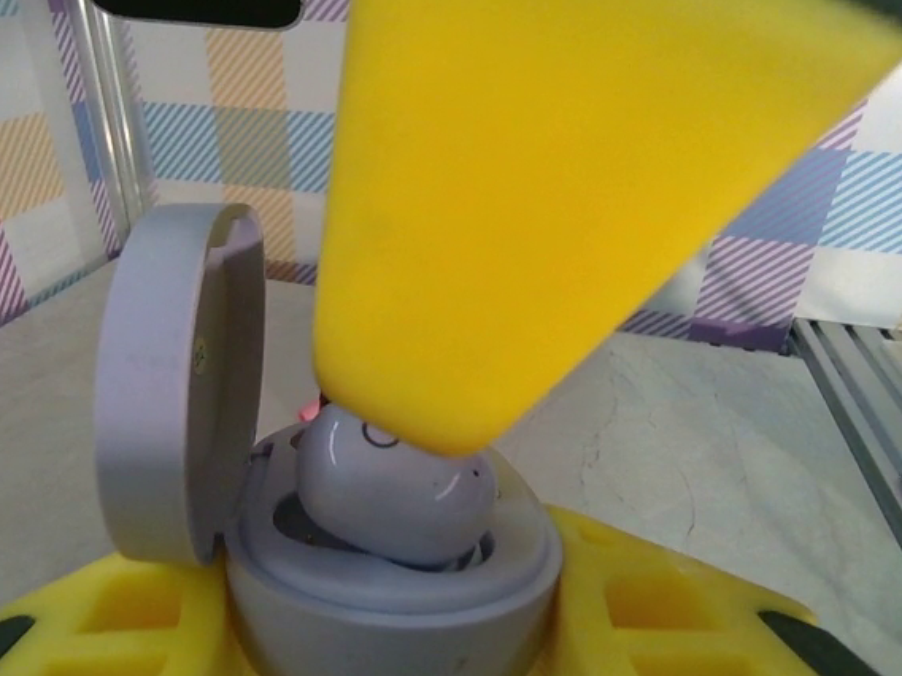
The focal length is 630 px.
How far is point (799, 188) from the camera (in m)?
0.55
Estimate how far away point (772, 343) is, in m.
0.62
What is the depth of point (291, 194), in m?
0.70
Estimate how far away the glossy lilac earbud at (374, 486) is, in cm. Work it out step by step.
True size ~ 2.1 cm
Edges: (297, 463), (489, 521)
Apparent size = sqrt((489 - 297)**2 + (521 - 463)**2) = 201 px
Depth = focal length * true size / apparent size = 630 * 2.1 / 201 = 6.6 cm
